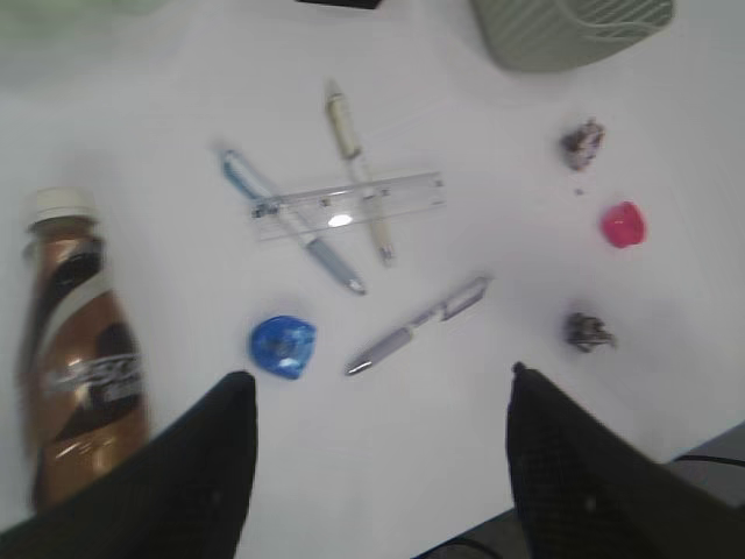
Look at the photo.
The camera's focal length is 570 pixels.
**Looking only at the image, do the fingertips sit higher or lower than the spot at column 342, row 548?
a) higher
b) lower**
a)

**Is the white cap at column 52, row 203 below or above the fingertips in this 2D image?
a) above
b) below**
a)

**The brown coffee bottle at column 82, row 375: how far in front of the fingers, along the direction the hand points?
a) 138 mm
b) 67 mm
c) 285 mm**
a)

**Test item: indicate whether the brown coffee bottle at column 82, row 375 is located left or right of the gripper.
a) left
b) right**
a)

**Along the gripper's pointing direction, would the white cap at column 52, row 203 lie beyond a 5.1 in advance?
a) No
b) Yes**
b)

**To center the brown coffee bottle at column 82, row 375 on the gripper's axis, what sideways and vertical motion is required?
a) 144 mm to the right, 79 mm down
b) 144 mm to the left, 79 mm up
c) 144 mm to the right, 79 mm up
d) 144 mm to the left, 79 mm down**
d)

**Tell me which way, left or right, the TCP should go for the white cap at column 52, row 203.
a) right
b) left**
b)

